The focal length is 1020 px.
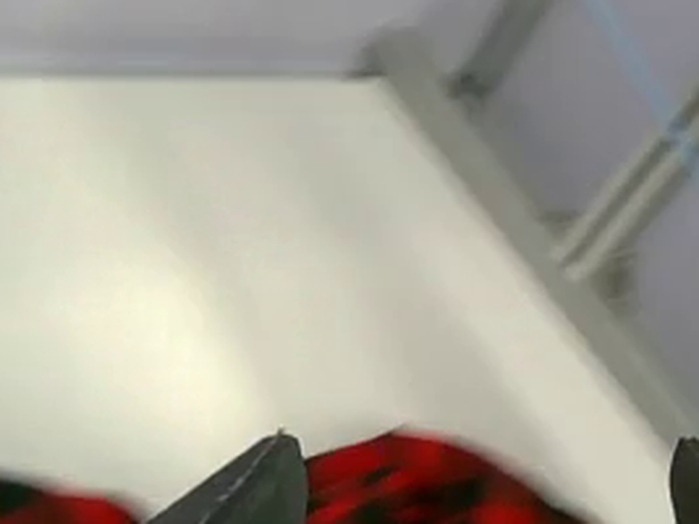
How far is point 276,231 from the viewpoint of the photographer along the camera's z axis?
2.652 ft

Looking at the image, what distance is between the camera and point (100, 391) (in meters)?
0.64

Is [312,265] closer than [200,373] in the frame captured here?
No

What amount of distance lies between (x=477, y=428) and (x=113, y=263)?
0.919ft

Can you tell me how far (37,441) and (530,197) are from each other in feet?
1.58

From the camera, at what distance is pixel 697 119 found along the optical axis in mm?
753

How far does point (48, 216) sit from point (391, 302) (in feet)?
0.83

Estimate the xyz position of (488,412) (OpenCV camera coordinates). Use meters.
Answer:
(0.106, 0.114, 0.764)

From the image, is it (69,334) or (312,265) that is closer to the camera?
(69,334)

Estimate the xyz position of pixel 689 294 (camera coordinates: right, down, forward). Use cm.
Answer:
(28.3, 2.6, 82.1)

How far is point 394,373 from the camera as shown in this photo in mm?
753

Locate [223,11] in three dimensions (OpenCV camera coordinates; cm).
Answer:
(-10.0, -20.6, 88.7)

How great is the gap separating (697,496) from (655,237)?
2.399 ft

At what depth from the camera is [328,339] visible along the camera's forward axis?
0.75 m

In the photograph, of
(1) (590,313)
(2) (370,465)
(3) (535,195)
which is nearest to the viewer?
(2) (370,465)

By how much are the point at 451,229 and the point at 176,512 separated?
795 mm

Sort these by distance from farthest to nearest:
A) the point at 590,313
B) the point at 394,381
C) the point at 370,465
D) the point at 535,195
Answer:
the point at 535,195 > the point at 590,313 > the point at 394,381 > the point at 370,465

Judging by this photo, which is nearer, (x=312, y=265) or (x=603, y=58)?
(x=312, y=265)

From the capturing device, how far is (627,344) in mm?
835

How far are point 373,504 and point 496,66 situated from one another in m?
0.61

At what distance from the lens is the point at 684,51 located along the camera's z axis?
0.90 metres

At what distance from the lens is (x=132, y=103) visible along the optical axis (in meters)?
0.84

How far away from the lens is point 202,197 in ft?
2.62
